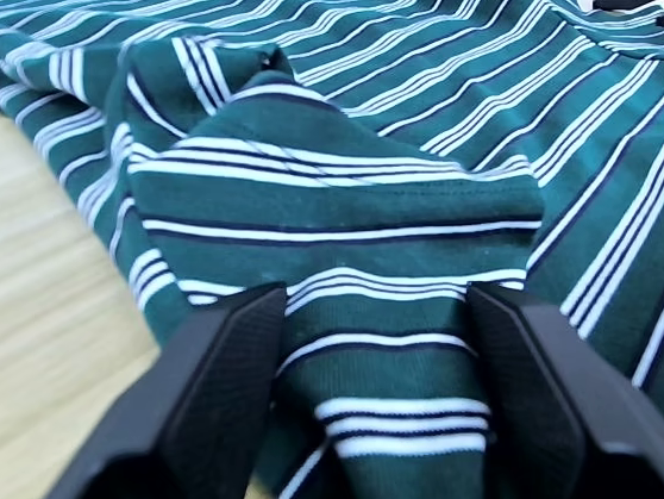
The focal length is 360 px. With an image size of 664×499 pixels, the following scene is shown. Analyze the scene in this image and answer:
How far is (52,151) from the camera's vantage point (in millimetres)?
140

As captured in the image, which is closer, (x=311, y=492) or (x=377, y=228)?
(x=311, y=492)

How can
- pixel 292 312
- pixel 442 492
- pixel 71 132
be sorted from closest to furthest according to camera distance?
pixel 442 492 < pixel 292 312 < pixel 71 132

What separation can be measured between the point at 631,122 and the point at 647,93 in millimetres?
37

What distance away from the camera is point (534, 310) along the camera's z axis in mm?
69

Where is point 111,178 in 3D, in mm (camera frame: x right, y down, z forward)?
(-77, -25, 131)

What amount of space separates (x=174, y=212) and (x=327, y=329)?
0.187 ft

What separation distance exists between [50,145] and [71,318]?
72 millimetres

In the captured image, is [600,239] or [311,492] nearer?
[311,492]

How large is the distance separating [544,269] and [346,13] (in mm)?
192

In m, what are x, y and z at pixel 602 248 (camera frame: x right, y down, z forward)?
(0.090, 0.000, 0.118)

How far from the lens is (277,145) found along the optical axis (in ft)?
0.378

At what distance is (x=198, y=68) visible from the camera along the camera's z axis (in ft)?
0.450

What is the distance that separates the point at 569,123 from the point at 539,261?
0.088m

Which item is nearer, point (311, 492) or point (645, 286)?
point (311, 492)

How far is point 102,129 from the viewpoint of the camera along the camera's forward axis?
5.63 inches

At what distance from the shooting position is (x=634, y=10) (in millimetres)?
276

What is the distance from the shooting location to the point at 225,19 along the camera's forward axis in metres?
0.222

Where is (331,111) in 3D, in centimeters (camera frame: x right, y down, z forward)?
(0.0, -4.6, 12.4)

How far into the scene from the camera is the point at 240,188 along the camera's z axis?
0.109 metres

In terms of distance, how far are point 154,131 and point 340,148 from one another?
67mm

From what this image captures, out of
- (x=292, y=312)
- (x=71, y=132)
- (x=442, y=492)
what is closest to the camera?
(x=442, y=492)

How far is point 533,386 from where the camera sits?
0.059m
